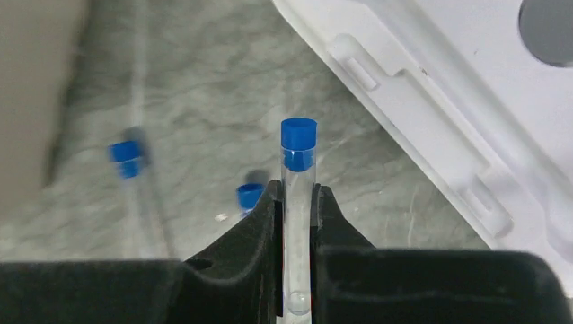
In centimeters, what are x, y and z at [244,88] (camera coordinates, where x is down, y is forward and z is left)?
(-3.4, 18.3, 1.9)

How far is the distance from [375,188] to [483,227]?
5.0 centimetres

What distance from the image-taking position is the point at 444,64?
5.79 inches

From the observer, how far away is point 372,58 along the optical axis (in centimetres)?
15.4

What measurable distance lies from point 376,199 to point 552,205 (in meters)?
0.074

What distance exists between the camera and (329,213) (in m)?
0.111

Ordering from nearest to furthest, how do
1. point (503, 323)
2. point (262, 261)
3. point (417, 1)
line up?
point (503, 323) < point (262, 261) < point (417, 1)

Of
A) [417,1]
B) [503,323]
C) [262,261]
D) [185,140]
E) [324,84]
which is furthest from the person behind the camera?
[185,140]

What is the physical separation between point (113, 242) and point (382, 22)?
7.01 inches

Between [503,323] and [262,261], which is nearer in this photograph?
[503,323]

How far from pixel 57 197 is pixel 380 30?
0.188 m

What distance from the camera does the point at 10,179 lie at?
7.27 inches

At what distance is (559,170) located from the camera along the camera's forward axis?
0.486 ft

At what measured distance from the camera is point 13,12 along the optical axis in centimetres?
14.4

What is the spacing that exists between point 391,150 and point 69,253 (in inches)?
7.26

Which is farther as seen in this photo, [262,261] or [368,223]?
[368,223]

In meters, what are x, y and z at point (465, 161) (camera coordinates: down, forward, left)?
(0.000, 0.156, -0.075)

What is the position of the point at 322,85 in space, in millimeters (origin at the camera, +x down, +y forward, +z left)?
(-35, 175, -17)

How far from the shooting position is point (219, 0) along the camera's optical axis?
0.175 meters

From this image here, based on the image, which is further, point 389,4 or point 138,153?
point 138,153

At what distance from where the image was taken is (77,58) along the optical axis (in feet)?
0.647

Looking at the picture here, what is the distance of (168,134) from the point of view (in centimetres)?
19.7

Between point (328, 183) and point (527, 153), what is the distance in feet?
0.284
